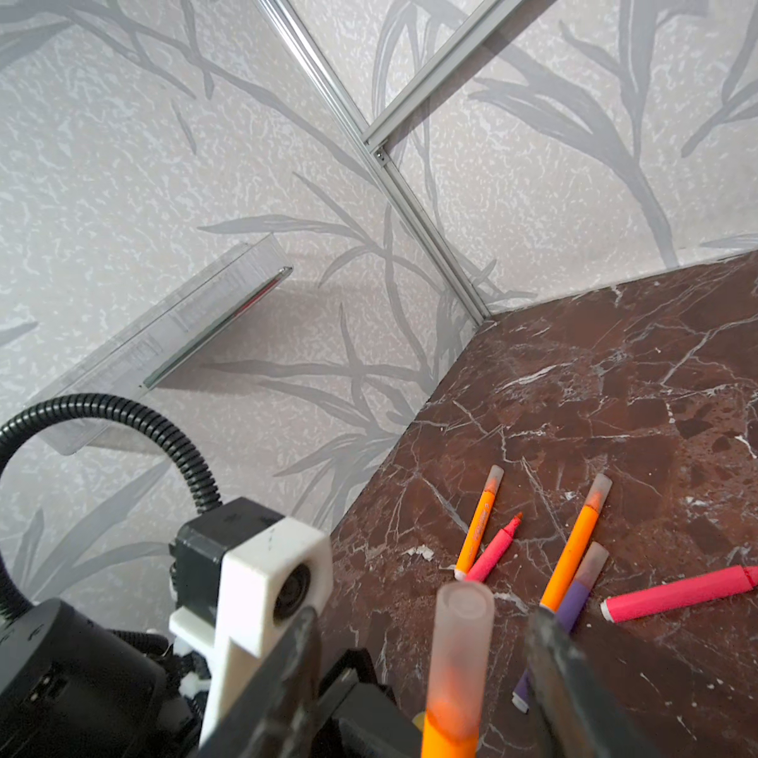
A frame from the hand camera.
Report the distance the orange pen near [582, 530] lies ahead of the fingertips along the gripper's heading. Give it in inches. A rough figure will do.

9 in

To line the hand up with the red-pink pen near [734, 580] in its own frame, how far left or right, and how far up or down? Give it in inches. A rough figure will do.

right 8 in; down 6 in

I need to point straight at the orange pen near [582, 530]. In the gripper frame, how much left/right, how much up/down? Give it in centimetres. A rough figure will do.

right 15 cm; down 19 cm

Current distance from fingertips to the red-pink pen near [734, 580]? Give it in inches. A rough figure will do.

12 in

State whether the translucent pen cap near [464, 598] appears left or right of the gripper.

right

